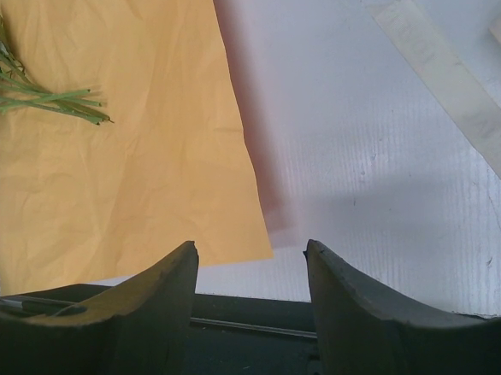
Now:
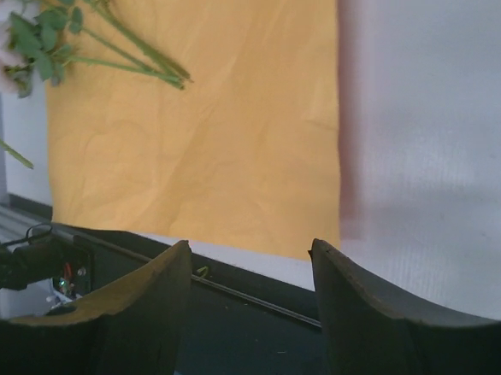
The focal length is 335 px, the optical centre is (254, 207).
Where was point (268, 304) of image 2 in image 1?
[225, 319]
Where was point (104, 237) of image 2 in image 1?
[57, 296]
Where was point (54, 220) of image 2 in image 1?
[3, 294]
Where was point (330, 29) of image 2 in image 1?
[215, 47]
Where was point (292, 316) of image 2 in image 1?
[250, 325]
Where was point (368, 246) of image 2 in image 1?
[300, 235]
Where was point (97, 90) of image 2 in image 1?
[25, 150]
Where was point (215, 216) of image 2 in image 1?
[157, 245]
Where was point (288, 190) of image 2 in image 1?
[215, 201]
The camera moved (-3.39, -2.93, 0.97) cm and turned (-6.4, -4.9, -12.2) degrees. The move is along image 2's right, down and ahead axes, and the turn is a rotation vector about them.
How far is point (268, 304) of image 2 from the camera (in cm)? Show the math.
In image 1: (225, 319)
Lens distortion: small
With the camera's turn undone = (225, 319) rotated by (6.4, 4.9, 12.2) degrees = (236, 273)
Parallax in x = 236 - 268 = -32 px
Pixels from centre = 236 - 254 = -18 px
Depth = (focal length * move right - pixels from centre * move ahead) / parallax = (335 * (-3.39) - (-18) * 0.97) / (-32) = (-1135.65 - (-17.46)) / (-32) = -1118.19 / (-32) = 34.9 cm
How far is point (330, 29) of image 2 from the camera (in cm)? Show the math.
In image 1: (215, 47)
Lens distortion: small
With the camera's turn undone = (215, 47) rotated by (6.4, 4.9, 12.2) degrees = (283, -3)
Parallax in x = 283 - 330 = -47 px
Pixels from centre = 283 - 254 = 29 px
Depth = (focal length * move right - pixels from centre * move ahead) / parallax = (335 * (-3.39) - 29 * 0.97) / (-47) = (-1135.65 - 28.13) / (-47) = -1163.78 / (-47) = 24.8 cm
